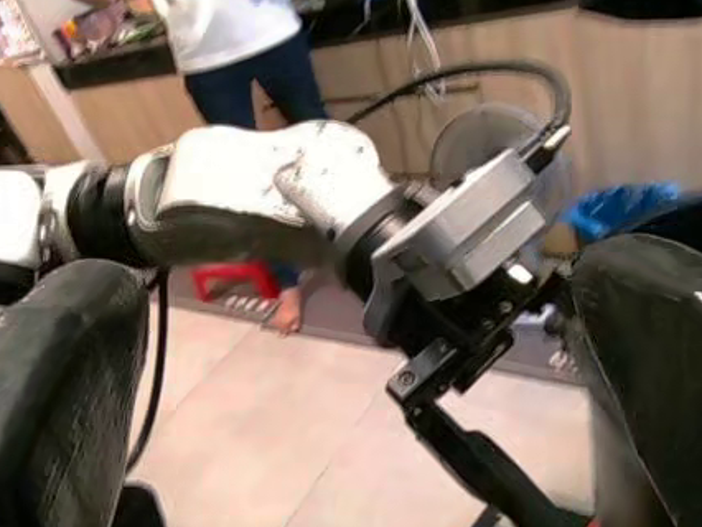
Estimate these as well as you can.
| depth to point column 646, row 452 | 88 mm. |
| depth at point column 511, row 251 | 233 mm. |
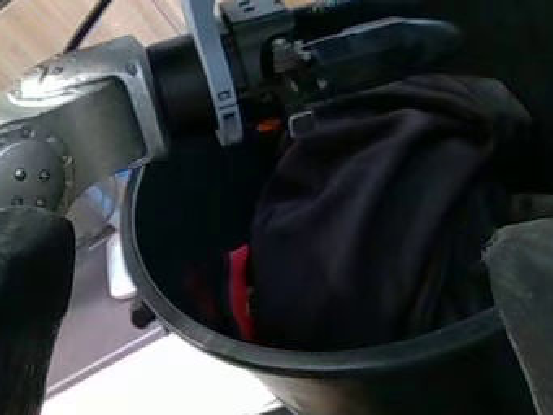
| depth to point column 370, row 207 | 400 mm. |
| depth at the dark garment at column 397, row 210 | 401 mm. |
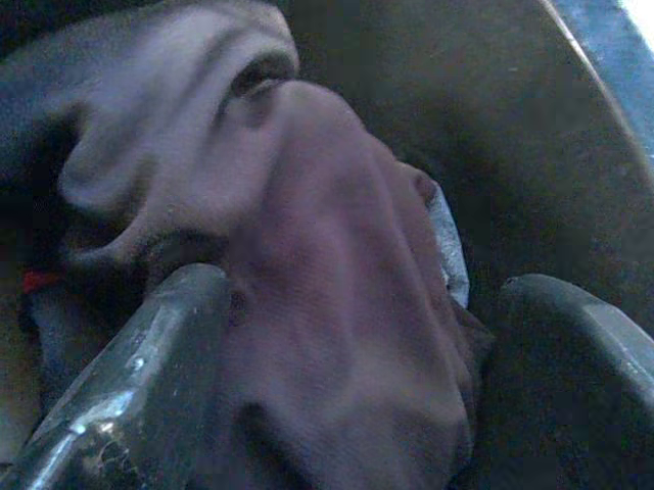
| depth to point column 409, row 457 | 126 mm. |
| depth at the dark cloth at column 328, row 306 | 121 mm. |
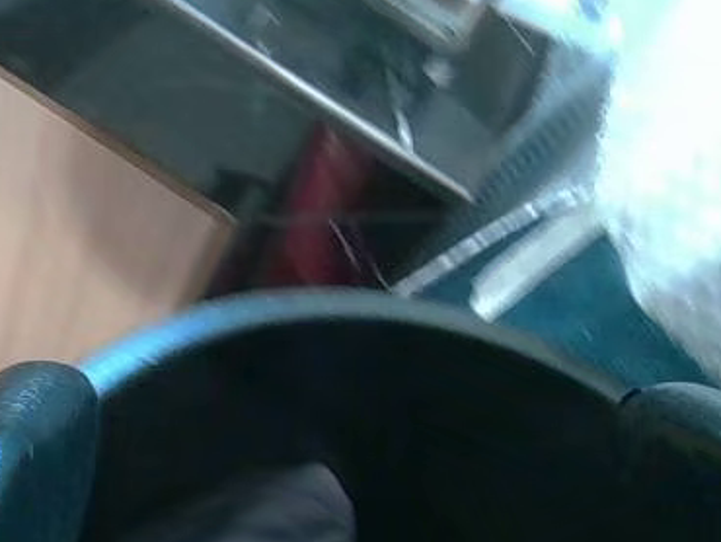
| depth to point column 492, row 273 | 326 mm. |
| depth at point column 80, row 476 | 88 mm. |
